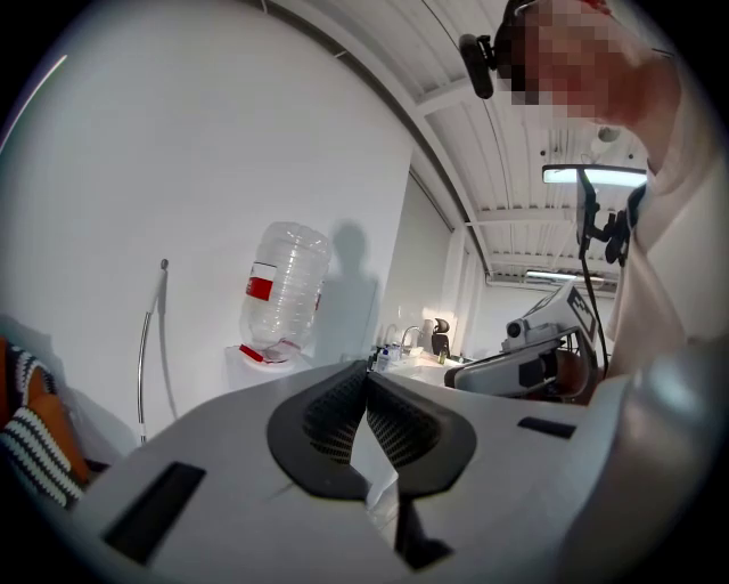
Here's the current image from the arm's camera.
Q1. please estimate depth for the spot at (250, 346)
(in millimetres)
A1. 447

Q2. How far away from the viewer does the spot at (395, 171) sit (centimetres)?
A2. 114.6

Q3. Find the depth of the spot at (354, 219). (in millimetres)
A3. 924

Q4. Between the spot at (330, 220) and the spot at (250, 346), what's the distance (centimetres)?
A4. 65.7

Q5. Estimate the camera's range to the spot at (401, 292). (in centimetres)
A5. 165.9

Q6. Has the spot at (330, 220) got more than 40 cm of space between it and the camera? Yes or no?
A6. yes

